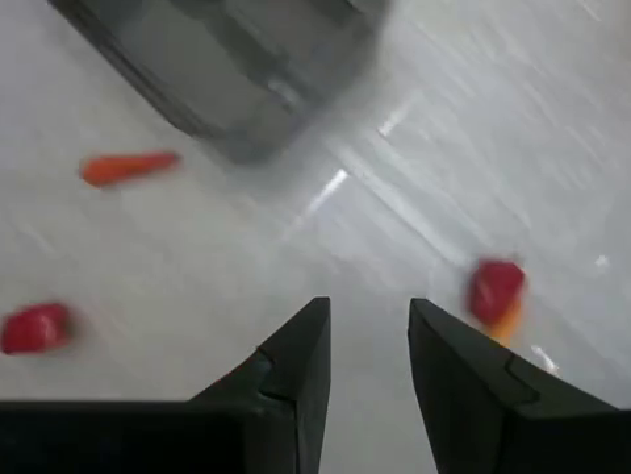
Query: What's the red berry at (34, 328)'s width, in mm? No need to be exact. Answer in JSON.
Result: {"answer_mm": 25}
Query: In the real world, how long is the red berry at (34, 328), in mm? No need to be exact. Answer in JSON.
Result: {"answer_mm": 35}
